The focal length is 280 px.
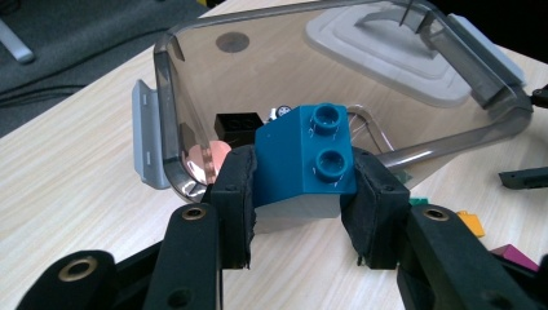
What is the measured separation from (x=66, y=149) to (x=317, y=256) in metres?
0.294

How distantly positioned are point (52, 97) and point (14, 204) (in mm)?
1171

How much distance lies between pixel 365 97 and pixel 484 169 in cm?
15.3

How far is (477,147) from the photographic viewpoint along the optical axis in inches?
6.59

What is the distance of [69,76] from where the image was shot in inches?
49.06

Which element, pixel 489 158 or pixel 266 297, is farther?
pixel 489 158

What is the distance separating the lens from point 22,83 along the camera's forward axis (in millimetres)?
1215

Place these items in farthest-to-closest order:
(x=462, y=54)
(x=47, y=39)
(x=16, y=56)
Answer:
(x=47, y=39)
(x=16, y=56)
(x=462, y=54)

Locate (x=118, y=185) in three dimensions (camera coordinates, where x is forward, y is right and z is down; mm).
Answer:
(288, -160, 31)

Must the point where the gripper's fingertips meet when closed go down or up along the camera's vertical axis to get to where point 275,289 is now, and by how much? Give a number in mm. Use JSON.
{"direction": "down", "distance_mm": 108}

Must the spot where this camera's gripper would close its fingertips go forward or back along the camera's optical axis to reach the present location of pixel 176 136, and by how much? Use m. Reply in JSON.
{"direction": "forward", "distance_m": 0.052}

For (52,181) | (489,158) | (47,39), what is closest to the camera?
(52,181)

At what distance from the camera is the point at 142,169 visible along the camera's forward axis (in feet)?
0.560

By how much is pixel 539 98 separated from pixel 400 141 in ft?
0.498

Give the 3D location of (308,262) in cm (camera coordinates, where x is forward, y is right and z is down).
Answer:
(25.1, 3.1, 9.6)

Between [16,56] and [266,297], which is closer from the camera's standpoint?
[266,297]

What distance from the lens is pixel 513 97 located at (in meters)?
0.185

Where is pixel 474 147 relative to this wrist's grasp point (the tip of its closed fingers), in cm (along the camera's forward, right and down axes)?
(5.3, 11.1, -1.2)

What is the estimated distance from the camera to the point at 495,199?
28.7 centimetres

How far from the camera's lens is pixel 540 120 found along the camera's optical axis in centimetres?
34.4

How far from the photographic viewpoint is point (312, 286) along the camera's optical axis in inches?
9.47

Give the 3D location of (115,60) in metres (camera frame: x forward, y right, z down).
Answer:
(1.315, -0.746, -0.450)

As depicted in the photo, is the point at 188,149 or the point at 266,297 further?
the point at 266,297

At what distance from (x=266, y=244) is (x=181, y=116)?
0.140 meters

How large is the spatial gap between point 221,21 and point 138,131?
112 millimetres

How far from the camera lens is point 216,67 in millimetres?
258

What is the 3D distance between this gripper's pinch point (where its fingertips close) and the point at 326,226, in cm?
17.2
